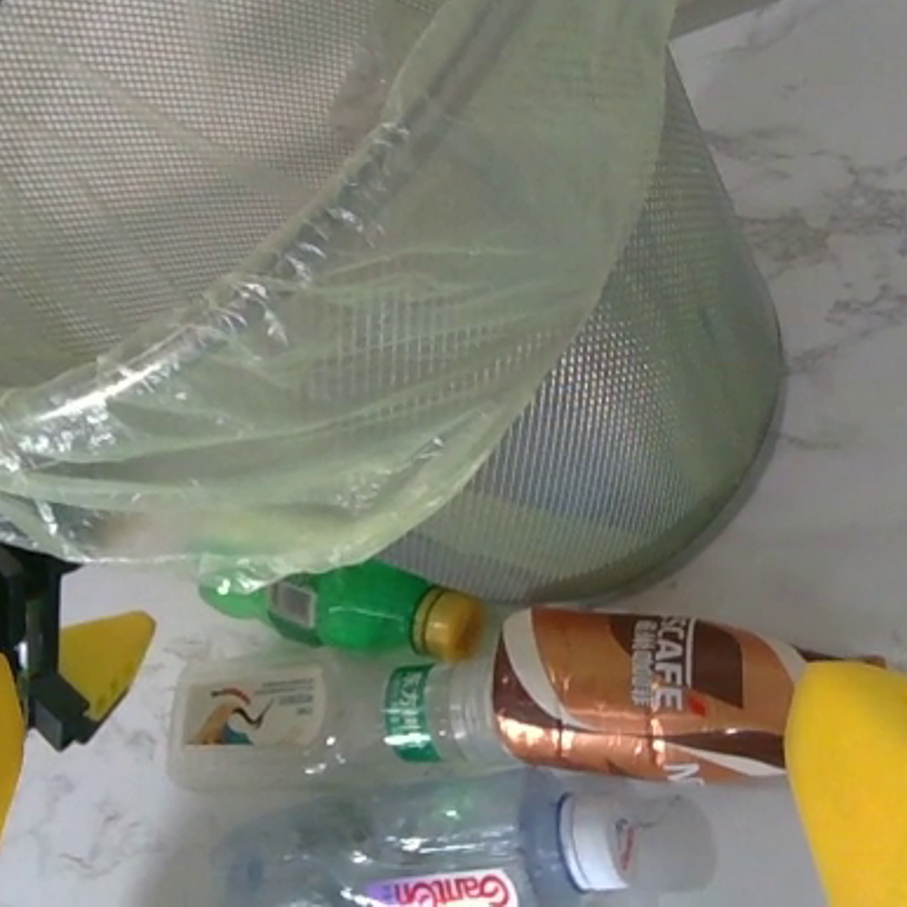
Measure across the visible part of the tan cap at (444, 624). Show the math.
Actual size ≈ 2.7 cm
Opposite edges: (418, 618), (480, 633)
Size in pixels = √((480 - 418)² + (633 - 618)²) = 64 px
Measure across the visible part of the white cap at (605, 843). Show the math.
Actual size ≈ 2.7 cm
Opposite edges: (560, 843), (633, 843)
Size in pixels = 633 - 560 = 73 px
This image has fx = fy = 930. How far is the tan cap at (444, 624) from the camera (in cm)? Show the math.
Depth = focal length · actual size / size in pixels = 930 · 2.7 / 64 = 39.2 cm
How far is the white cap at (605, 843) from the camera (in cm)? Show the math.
Depth = focal length · actual size / size in pixels = 930 · 2.7 / 73 = 34.4 cm
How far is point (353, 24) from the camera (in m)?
0.406
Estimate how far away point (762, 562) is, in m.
0.376
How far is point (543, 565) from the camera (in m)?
0.350
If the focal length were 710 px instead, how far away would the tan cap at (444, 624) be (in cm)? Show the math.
Depth = focal length · actual size / size in pixels = 710 · 2.7 / 64 = 30.0 cm
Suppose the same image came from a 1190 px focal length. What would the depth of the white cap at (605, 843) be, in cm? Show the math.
Depth = focal length · actual size / size in pixels = 1190 · 2.7 / 73 = 44.0 cm
